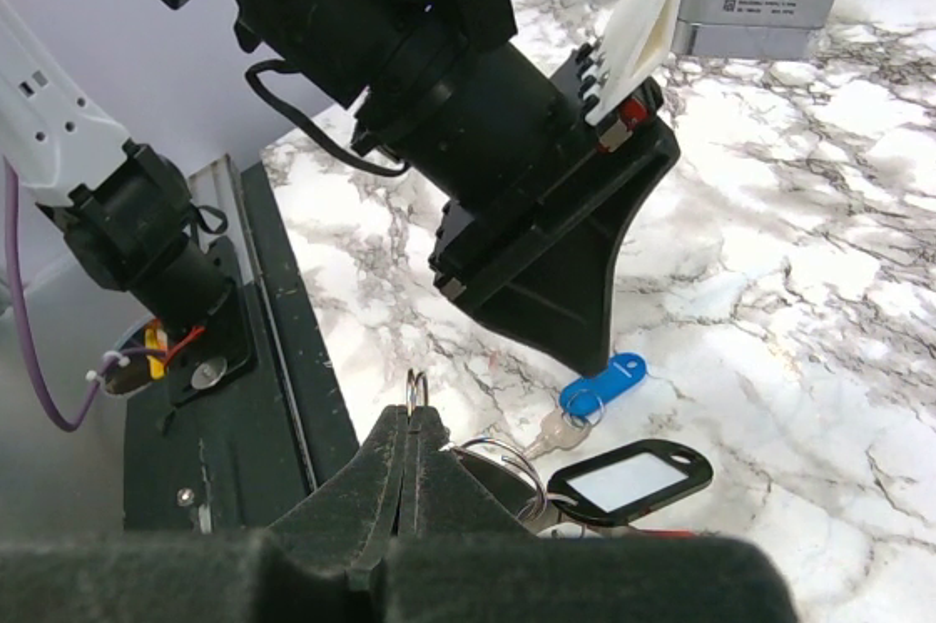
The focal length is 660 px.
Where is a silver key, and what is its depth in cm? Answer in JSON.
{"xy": [562, 431], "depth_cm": 32.7}
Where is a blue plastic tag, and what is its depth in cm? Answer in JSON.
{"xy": [589, 395], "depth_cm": 32.9}
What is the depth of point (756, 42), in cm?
18.8
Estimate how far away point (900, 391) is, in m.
0.271
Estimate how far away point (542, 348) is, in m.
0.286
